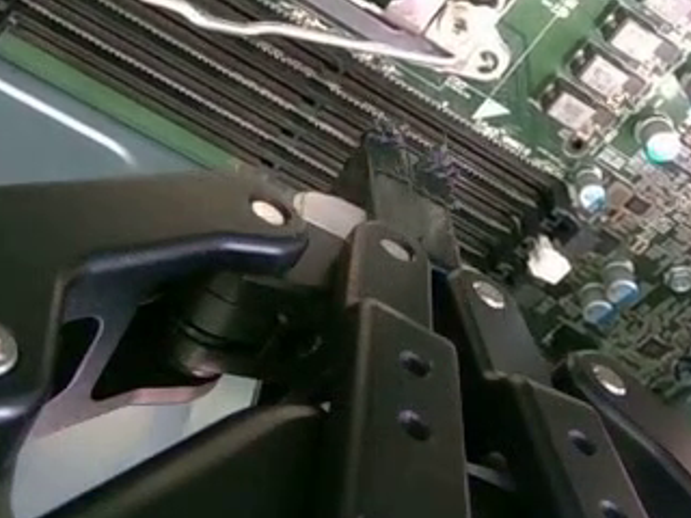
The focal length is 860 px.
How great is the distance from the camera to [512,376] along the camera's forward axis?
105mm

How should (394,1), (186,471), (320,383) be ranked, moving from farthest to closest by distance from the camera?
(394,1), (320,383), (186,471)

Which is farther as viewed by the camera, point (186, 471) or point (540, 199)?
point (540, 199)

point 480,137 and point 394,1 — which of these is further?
point 480,137

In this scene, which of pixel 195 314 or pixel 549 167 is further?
pixel 549 167

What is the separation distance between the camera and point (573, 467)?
8.8 centimetres

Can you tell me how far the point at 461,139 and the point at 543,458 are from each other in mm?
126

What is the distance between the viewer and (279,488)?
0.08 metres

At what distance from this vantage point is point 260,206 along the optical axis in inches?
4.48

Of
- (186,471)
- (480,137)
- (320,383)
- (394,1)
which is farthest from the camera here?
(480,137)

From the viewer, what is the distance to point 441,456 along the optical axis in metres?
0.08

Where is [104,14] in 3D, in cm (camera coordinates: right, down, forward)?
(-5.4, -5.5, 19.1)

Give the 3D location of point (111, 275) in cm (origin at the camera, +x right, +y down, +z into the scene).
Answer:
(-2.5, 0.2, 9.0)

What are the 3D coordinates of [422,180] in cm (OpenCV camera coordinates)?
(1.3, -1.4, 15.0)

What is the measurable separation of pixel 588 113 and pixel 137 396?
13.1cm

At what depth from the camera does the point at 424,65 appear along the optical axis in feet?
0.65

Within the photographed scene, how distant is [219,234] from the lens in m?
0.10

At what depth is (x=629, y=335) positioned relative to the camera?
0.808ft

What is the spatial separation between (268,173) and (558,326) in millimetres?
94

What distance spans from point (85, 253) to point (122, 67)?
0.12 m

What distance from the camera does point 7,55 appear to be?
0.20 metres

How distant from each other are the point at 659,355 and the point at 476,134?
0.308 ft
